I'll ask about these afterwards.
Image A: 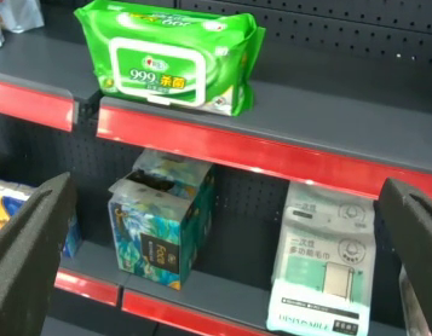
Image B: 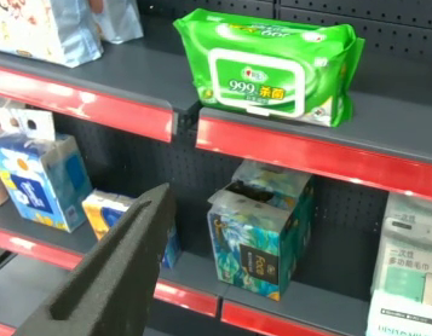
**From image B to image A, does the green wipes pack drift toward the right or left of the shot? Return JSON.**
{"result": "left"}

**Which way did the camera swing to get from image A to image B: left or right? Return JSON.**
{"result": "left"}

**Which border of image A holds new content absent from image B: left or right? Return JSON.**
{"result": "right"}

